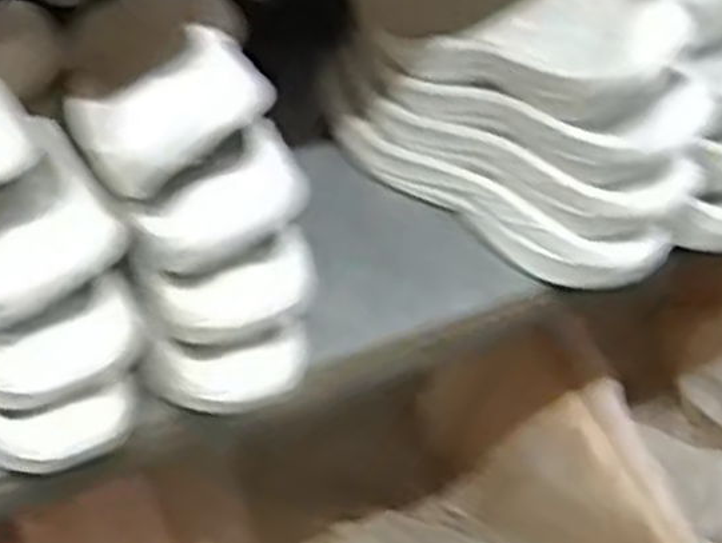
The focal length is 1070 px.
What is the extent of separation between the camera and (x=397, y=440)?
144.9 cm

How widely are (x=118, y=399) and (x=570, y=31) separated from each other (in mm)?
337

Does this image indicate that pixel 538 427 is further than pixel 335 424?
No

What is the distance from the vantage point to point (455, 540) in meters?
1.279

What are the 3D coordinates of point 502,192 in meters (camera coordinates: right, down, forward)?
(0.095, -0.053, 0.717)

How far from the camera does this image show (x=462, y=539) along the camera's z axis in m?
1.276

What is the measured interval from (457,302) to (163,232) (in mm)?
241

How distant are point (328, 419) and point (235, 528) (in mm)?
326

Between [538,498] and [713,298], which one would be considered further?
[713,298]

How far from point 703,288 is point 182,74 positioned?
1174 millimetres

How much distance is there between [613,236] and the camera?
2.245 feet

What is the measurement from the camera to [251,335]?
1.928 ft

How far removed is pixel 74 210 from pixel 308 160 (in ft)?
0.970

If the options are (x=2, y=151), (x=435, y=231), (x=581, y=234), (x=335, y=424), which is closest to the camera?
(x=2, y=151)

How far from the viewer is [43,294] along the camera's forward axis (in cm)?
50.5

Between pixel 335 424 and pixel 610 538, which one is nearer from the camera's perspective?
pixel 610 538

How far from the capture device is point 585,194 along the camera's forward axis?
0.661m

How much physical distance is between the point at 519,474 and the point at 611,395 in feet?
0.480

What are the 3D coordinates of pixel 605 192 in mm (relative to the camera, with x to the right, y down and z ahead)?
(150, -48, 654)

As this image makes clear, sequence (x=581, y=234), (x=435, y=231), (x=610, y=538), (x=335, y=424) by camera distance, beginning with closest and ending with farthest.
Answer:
1. (x=581, y=234)
2. (x=435, y=231)
3. (x=610, y=538)
4. (x=335, y=424)

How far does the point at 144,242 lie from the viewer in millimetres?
537

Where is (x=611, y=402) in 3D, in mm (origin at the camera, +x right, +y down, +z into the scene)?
(273, 142, 1156)

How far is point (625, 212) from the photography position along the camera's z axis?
66.1 cm
